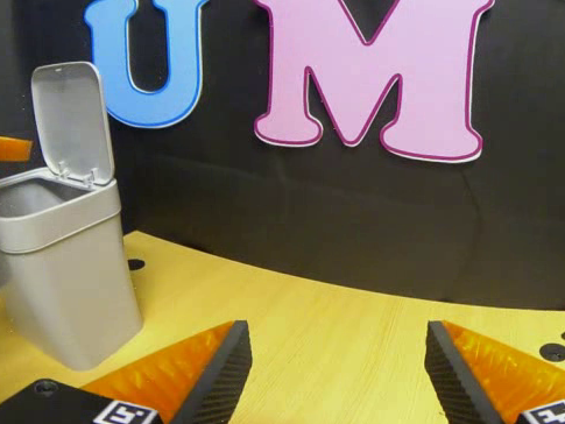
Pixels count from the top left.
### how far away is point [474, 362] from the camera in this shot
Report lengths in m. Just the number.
0.105

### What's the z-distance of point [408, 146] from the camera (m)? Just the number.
0.530

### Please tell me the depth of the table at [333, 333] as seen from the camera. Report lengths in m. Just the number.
0.606

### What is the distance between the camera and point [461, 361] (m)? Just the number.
0.108

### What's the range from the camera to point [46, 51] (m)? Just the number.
0.720

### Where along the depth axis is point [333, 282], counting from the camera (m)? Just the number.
0.740

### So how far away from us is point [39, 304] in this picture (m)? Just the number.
0.431

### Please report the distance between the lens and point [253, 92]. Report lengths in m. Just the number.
0.596

